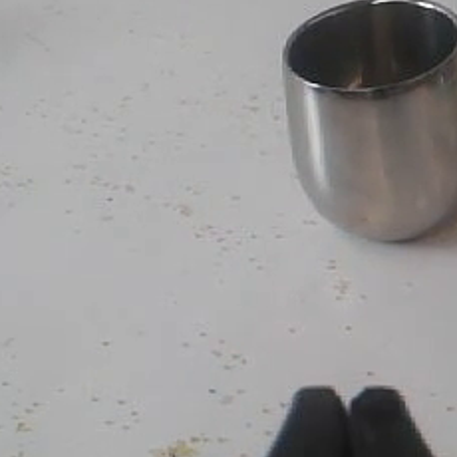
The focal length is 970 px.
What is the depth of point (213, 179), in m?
0.43
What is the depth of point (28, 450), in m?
0.32
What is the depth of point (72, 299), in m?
0.38
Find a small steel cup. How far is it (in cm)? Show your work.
Position in the image: (378, 68)
Edges: (367, 1), (401, 239)
Size in pixels = sqrt((401 - 367)^2 + (239 - 1)^2) = 240 px
Actual size: about 9.4 cm
Depth = focal length * actual size / size in pixels = 970 * 9.4 / 240 = 38.0 cm
